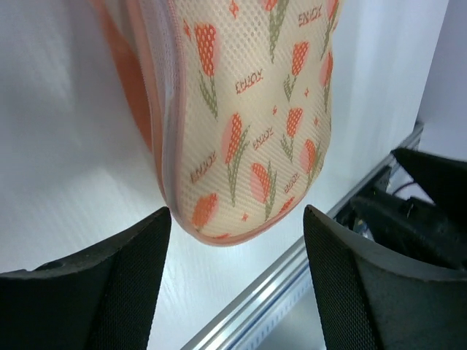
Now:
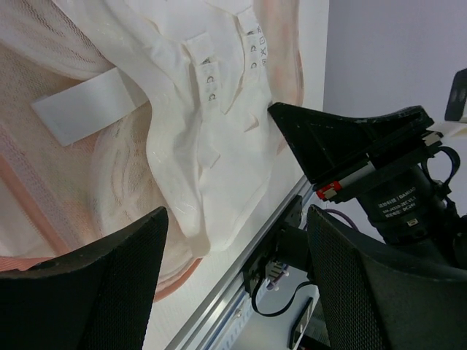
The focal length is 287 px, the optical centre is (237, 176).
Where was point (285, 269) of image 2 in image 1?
[364, 231]
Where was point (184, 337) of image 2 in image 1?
[291, 253]
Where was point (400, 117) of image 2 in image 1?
moved
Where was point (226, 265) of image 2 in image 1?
[327, 206]
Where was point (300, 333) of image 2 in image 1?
hidden
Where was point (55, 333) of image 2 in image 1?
on the gripper
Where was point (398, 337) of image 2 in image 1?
on the gripper
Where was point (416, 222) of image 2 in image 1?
moved
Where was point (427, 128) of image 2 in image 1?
out of view
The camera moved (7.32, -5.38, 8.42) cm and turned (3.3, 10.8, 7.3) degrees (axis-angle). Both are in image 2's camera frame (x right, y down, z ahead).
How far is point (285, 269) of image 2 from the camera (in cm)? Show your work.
Match in image 1: (364, 231)
Lens distortion: small
Corrected for the turn = (364, 231) rotated by (-3.3, -10.8, -7.3) degrees = (311, 232)
Disparity in y = 232 - 269 = -37 px
Pixels from centre = 232 - 176 = 56 px
Depth = (focal length * move down - pixels from centre * move ahead) / disparity = (287 * (-5.38) - 56 * 8.42) / (-37) = (-1544.06 - 471.52) / (-37) = -2015.58 / (-37) = 54.5 cm
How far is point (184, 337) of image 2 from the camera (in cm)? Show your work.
Match in image 1: (291, 253)
Lens distortion: small
Corrected for the turn = (291, 253) rotated by (-3.3, -10.8, -7.3) degrees = (247, 265)
Disparity in y = 265 - 337 = -72 px
Pixels from centre = 265 - 176 = 89 px
Depth = (focal length * move down - pixels from centre * move ahead) / disparity = (287 * (-5.38) - 89 * 8.42) / (-72) = (-1544.06 - 749.38) / (-72) = -2293.44 / (-72) = 31.9 cm
